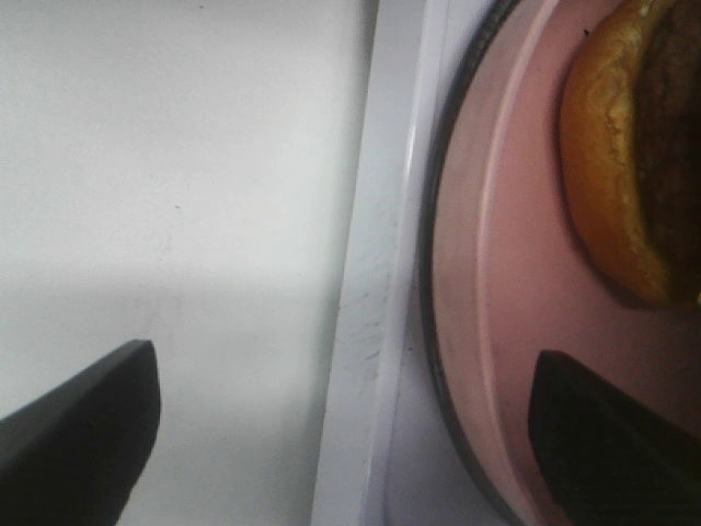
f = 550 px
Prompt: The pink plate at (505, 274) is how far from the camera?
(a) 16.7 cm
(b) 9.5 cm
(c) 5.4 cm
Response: a

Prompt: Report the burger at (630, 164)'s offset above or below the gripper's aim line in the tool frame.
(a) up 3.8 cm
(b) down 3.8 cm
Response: a

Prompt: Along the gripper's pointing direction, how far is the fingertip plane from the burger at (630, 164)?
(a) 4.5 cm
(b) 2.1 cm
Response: a

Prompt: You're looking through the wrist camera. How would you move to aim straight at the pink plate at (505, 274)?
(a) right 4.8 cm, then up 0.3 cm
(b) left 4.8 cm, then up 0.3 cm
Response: a

